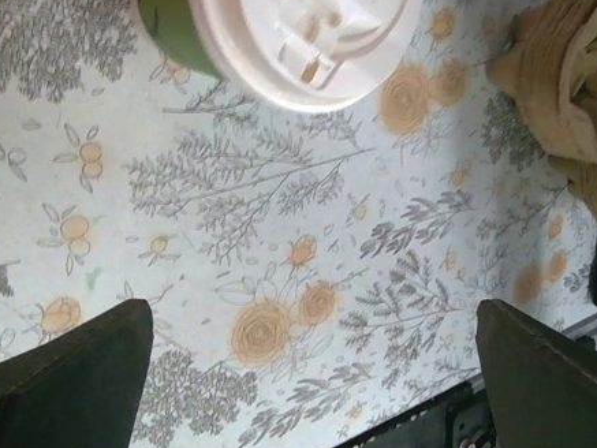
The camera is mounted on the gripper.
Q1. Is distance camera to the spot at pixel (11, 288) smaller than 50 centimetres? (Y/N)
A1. Y

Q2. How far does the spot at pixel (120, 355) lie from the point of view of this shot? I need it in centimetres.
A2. around 12.7 centimetres

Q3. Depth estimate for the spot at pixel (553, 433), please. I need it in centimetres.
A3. around 9.9 centimetres

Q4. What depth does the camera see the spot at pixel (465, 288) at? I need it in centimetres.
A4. around 45.2 centimetres

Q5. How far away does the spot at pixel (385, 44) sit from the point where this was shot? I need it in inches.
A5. around 8.1 inches

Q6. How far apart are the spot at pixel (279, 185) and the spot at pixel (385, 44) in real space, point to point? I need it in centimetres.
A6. around 14.6 centimetres

